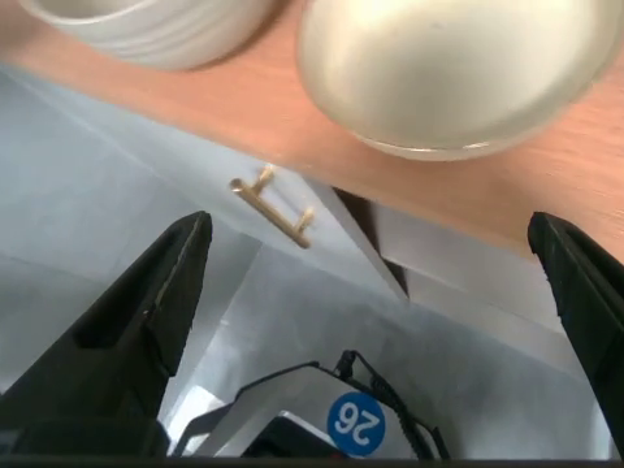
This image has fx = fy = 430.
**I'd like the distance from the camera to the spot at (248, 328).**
Approx. 102.6 centimetres.

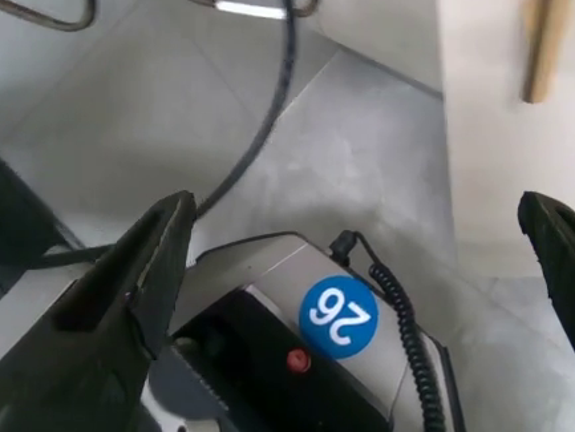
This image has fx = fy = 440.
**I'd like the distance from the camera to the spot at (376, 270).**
Approx. 60.1 centimetres.

